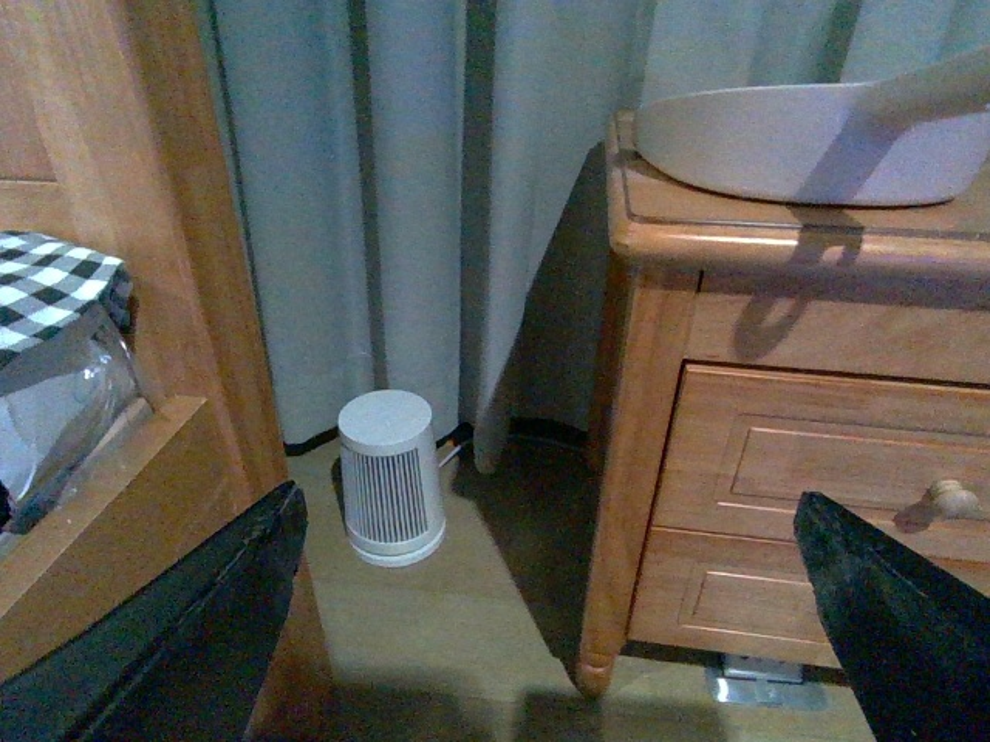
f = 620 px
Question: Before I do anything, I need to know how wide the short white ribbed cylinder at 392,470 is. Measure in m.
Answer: Probably around 0.12 m.

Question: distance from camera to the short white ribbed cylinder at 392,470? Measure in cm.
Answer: 72 cm or so.

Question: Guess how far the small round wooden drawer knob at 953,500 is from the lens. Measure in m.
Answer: Maybe 0.40 m.

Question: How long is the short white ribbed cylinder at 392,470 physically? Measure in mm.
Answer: Roughly 228 mm.

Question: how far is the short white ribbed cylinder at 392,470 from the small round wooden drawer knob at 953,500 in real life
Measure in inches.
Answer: Straight line: 21 in.

